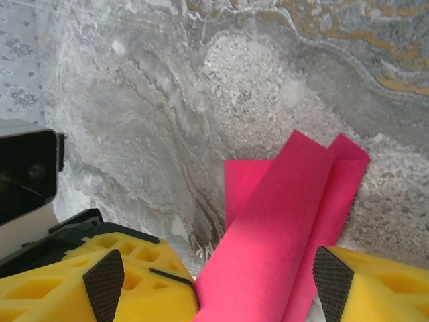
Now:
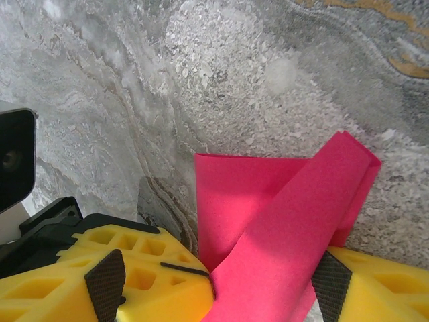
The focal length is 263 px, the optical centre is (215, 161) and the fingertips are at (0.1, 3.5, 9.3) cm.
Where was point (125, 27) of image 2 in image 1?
[173, 59]
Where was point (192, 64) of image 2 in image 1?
[224, 86]
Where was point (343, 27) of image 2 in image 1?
[339, 53]
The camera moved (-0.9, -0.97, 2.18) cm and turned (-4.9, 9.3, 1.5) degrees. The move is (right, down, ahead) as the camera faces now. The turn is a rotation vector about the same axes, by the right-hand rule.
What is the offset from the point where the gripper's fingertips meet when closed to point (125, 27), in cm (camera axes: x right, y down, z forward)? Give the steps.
In image 1: (173, 59)
Lens distortion: small
Corrected for the turn = (173, 59) rotated by (4.9, -9.3, -1.5) degrees = (122, 29)
Shift in x = 122 − 125 = -3 px, too small to triangulate
Estimated depth ≈ 14.5 cm
Right of the camera = (x − centre x) × depth / focal length = (125 − 215) × 14.5 / 263 = -5.0 cm
Down from the camera = (y − centre y) × depth / focal length = (27 − 161) × 14.5 / 263 = -7.4 cm
From the fingertips = (right, down, depth) − fingertips = (-5.0, -7.4, 14.5) − (0.1, 3.5, 9.3) = (-5.1, -10.9, 5.2) cm
Is that point where the fingertips would close? no
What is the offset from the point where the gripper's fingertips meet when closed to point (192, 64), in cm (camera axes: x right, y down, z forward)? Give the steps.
In image 1: (224, 86)
Lens distortion: small
Corrected for the turn = (224, 86) rotated by (4.9, -9.3, -1.5) degrees = (178, 61)
Shift in x = 178 − 192 = -14 px
Pixels from centre = 178 − 215 = -37 px
Depth = (focal length × move right − pixels from centre × move ahead) / shift = (263 × (-0.9) − (-37) × 2.18) / (-14) = (-236.7 − (-80.66)) / (-14) = -156.04 / (-14) = 11.1 cm
Right of the camera = (x − centre x) × depth / focal length = (192 − 215) × 11.1 / 263 = -1.0 cm
Down from the camera = (y − centre y) × depth / focal length = (64 − 161) × 11.1 / 263 = -4.1 cm
From the fingertips = (right, down, depth) − fingertips = (-1.0, -4.1, 11.1) − (0.1, 3.5, 9.3) = (-1.1, -7.6, 1.8) cm
Is that point where the fingertips would close? no
